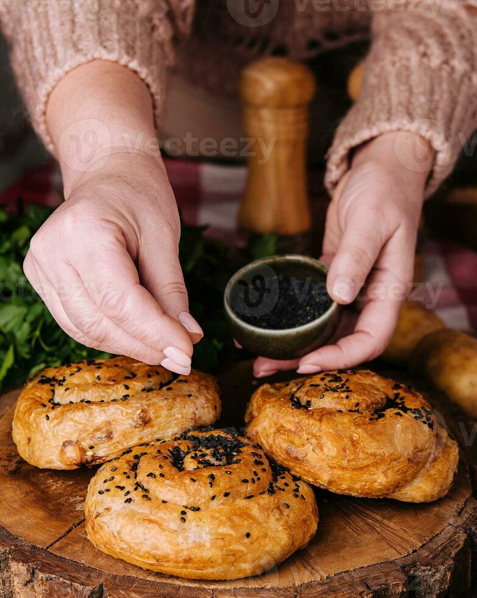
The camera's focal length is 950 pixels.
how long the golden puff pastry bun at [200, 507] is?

Roughly 113 millimeters

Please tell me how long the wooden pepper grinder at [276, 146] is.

Roughly 148 millimeters

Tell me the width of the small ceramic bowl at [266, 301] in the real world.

Roughly 67 millimeters

